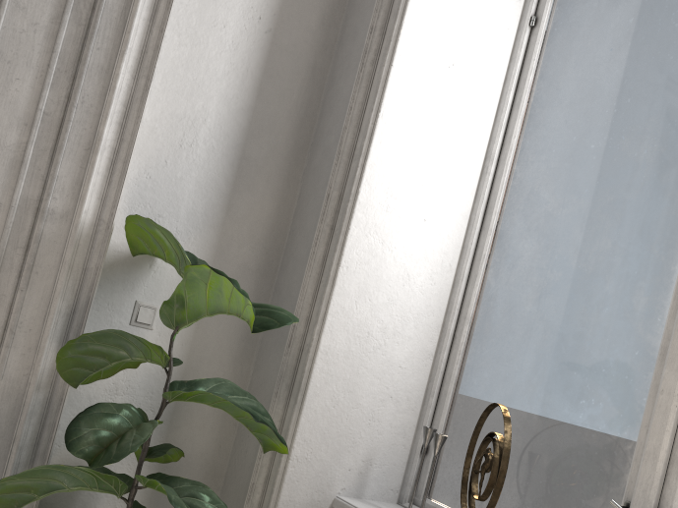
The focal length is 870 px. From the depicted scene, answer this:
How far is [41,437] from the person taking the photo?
8.44 ft

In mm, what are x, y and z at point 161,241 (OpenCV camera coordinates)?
(-520, -37, 2554)

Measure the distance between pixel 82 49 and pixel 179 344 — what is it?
3.16 ft

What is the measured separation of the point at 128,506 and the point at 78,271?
28.4 inches

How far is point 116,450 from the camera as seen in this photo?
211 cm

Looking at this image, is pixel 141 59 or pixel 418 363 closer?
pixel 141 59

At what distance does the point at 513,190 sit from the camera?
2901mm

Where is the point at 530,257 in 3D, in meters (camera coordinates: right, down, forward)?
(0.60, 0.01, 2.75)

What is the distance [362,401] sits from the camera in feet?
9.10

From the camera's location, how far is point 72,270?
2.60 m

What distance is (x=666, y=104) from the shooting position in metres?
2.49

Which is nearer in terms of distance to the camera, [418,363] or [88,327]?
[88,327]

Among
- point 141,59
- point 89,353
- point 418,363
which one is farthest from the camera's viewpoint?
point 418,363

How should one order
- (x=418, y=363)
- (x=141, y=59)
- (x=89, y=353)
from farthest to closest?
(x=418, y=363), (x=141, y=59), (x=89, y=353)

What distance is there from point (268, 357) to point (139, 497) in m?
0.61

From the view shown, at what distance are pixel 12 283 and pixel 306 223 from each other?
0.95 m

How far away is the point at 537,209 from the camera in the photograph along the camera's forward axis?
9.14 ft

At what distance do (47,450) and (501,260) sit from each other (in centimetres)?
154

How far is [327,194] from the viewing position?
9.12 feet

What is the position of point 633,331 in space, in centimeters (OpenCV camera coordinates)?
(79, 21, 237)

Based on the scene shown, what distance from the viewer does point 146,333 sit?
2749 mm

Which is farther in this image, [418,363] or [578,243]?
[418,363]

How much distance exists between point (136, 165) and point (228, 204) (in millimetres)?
338
